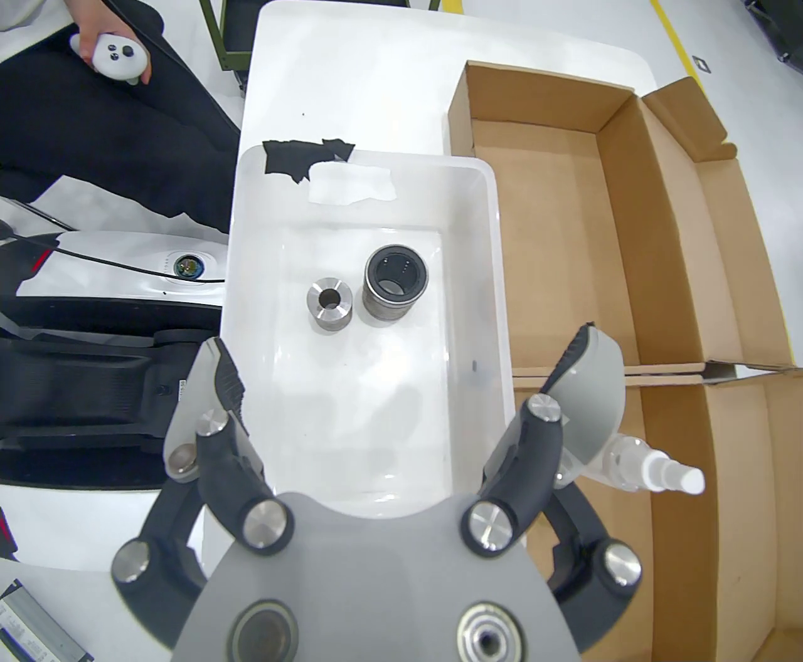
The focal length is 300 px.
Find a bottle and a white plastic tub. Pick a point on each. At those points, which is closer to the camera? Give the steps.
Bottle: pixel (625, 462), depth ≈ 19.2 cm
White plastic tub: pixel (374, 419), depth ≈ 28.0 cm
Comparison: 19.2 < 28.0
Closer to the camera: bottle
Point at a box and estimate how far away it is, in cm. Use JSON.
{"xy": [628, 224], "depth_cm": 33.3}
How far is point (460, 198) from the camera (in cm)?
27.1
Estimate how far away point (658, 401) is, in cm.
29.1
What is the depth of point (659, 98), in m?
0.317
